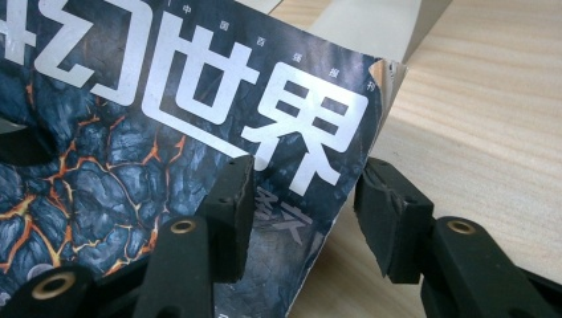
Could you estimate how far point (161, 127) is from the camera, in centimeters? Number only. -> 10
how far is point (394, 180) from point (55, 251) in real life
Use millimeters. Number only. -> 135
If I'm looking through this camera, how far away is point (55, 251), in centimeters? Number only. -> 12
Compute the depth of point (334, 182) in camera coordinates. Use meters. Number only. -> 0.09
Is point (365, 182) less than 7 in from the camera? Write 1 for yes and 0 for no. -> 1
